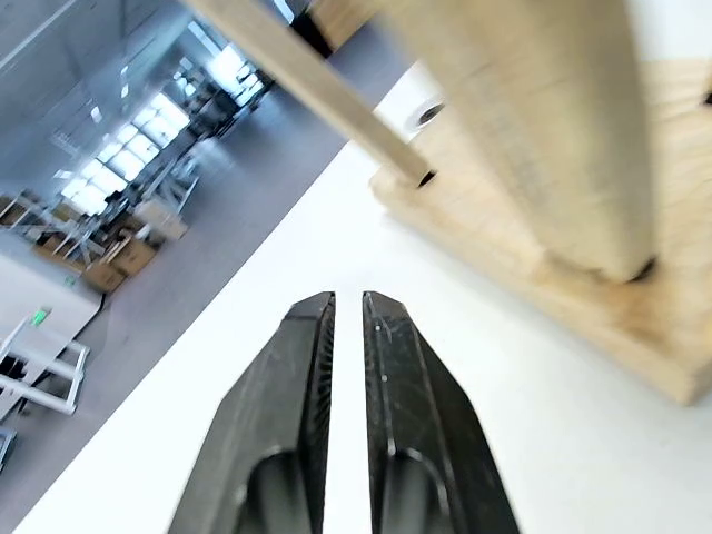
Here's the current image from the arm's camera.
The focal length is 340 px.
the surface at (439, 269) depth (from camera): 8 in.
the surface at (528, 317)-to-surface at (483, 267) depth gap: 1 in.
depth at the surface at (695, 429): 4 in.
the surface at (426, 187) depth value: 10 in.
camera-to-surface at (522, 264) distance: 6 in.
